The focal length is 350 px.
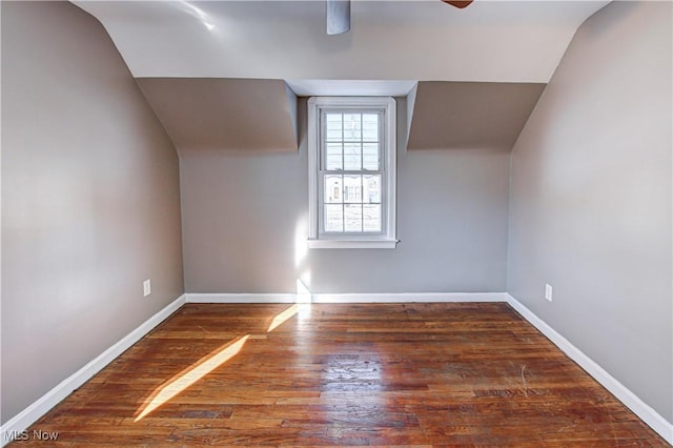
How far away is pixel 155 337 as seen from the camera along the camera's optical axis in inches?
110

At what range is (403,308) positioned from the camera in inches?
134

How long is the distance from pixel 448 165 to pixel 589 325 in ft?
5.86

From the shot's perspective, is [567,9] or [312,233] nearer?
[567,9]

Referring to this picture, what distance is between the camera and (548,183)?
276 centimetres

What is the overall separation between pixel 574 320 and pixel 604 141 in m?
1.20

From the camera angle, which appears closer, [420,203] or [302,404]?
[302,404]

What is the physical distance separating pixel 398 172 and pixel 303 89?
118 centimetres

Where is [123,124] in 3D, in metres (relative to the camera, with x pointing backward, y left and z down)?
(-2.56, 1.56, -0.73)

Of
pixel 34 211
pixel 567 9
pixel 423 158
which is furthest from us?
pixel 423 158

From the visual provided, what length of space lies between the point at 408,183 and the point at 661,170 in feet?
6.46

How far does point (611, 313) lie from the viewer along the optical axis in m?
2.07

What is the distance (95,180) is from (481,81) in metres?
2.87

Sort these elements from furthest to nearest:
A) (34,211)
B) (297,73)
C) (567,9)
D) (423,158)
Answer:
(423,158)
(297,73)
(567,9)
(34,211)

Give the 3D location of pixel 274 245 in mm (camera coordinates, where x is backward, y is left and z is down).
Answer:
(-3533, 620, 217)

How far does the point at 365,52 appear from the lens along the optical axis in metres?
2.54

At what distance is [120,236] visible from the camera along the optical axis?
99.4 inches

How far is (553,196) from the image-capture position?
106 inches

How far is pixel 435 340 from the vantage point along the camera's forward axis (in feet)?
8.92

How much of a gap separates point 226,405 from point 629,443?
1998mm

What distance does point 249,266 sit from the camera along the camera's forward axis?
11.7 feet

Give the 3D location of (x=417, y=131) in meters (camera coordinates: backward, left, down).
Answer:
(-3.22, -0.75, -0.84)

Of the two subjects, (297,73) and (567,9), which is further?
(297,73)
